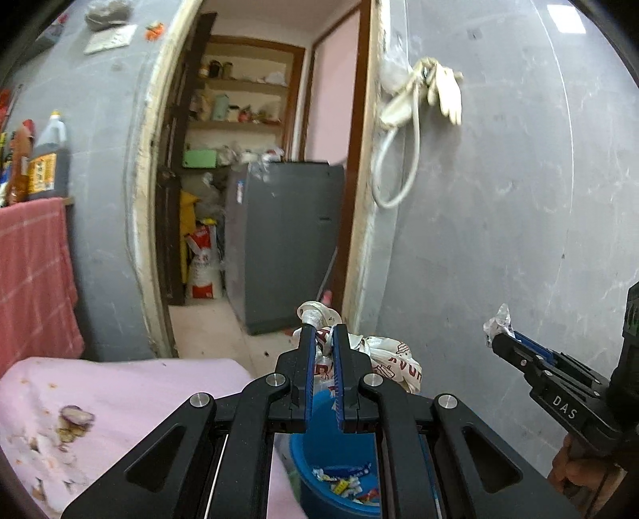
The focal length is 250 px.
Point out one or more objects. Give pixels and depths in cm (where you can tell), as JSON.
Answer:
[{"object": "grey appliance", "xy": [288, 239], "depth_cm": 112.5}, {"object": "blue bin", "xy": [320, 447], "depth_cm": 41.5}, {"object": "open doorway", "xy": [248, 199], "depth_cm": 97.3}, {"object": "stained pink cloth", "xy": [120, 391]}, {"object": "grey wall", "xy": [499, 219], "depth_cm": 50.4}]

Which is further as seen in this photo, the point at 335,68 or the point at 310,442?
the point at 335,68

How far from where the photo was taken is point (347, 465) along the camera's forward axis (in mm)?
455

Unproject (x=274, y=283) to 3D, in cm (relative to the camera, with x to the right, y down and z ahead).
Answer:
(-22.1, 6.7, 116.6)

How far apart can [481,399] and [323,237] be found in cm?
98.8

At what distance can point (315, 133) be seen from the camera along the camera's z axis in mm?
1508

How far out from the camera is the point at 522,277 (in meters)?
0.452

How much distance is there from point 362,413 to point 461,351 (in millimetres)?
720

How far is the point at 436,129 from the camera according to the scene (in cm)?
64.2

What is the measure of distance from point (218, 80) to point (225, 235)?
128.2 centimetres

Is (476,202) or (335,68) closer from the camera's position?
(476,202)

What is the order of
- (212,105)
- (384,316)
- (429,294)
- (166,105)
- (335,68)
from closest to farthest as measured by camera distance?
(166,105)
(429,294)
(384,316)
(335,68)
(212,105)

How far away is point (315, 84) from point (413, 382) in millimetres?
1973

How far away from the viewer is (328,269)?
1.268 metres

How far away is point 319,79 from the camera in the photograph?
1.396 metres

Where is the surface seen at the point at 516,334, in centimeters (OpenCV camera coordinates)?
(17.7, 5.9, 16.4)

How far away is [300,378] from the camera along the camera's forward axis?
8.1 centimetres

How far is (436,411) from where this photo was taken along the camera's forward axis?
0.060 metres
